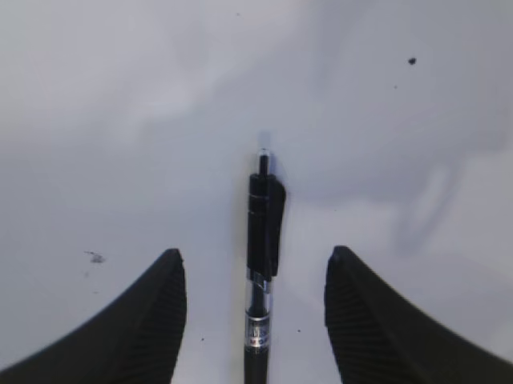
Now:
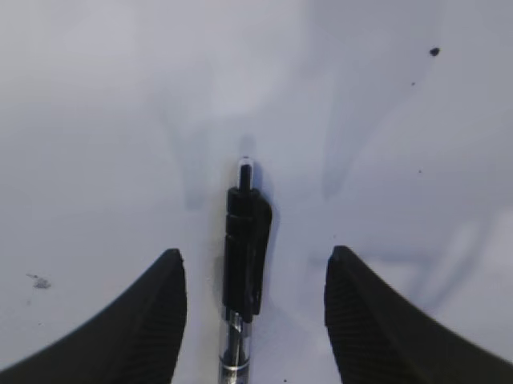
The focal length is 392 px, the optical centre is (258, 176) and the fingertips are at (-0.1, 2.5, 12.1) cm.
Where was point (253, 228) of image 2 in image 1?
[270, 205]
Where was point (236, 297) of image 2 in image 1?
[257, 261]
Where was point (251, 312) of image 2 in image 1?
[270, 274]
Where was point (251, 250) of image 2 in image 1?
[269, 223]
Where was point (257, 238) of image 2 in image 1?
[273, 213]
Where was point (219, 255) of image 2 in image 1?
[244, 227]
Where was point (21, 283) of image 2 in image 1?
[79, 259]
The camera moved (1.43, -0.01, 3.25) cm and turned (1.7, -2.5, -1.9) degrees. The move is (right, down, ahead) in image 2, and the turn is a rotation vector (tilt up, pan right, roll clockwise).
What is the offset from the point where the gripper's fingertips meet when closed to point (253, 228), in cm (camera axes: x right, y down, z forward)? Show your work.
Same point in image 1: (270, 205)
Lens distortion: small
Corrected for the turn = (270, 205) rotated by (-1.7, 2.5, 1.9) degrees = (286, 217)
Shift in x = 286 − 253 = 33 px
Pixels from centre = 286 − 258 = 28 px
Depth = (focal length × move right − pixels from centre × move ahead) / shift = (392 × 1.43 − 28 × 3.25) / 33 = (560.56 − 91) / 33 = 469.56 / 33 = 14.2 cm
Right of the camera = (x − centre x) × depth / focal length = (253 − 258) × 14.2 / 392 = -0.2 cm
Down from the camera = (y − centre y) × depth / focal length = (228 − 176) × 14.2 / 392 = 1.9 cm
From the fingertips = (right, down, depth) − fingertips = (-0.2, 1.9, 14.2) − (-0.1, 2.5, 12.1) = (-0.1, -0.6, 2.1) cm
If I closed now, would that point be between the fingertips? no
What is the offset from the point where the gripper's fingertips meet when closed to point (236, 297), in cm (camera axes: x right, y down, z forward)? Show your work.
Same point in image 1: (257, 261)
Lens distortion: small
Corrected for the turn = (257, 261) rotated by (-1.7, 2.5, 1.9) degrees = (271, 274)
Shift in x = 271 − 236 = 35 px
Pixels from centre = 271 − 258 = 13 px
Depth = (focal length × move right − pixels from centre × move ahead) / shift = (392 × 1.43 − 13 × 3.25) / 35 = (560.56 − 42.25) / 35 = 518.31 / 35 = 14.8 cm
Right of the camera = (x − centre x) × depth / focal length = (236 − 258) × 14.8 / 392 = -0.8 cm
Down from the camera = (y − centre y) × depth / focal length = (297 − 176) × 14.8 / 392 = 4.6 cm
From the fingertips = (right, down, depth) − fingertips = (-0.8, 4.6, 14.8) − (-0.1, 2.5, 12.1) = (-0.7, 2.1, 2.7) cm
If I closed now, would that point be between the fingertips? no
